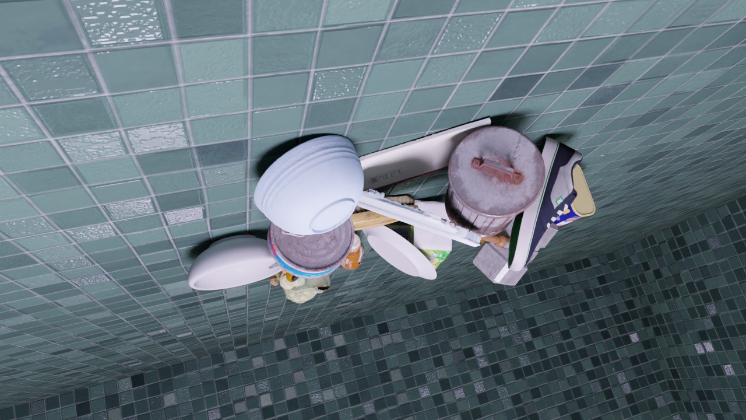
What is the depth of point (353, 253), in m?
1.143
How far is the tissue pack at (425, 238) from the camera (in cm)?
111.7
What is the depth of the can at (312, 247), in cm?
83.3
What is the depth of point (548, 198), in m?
0.833
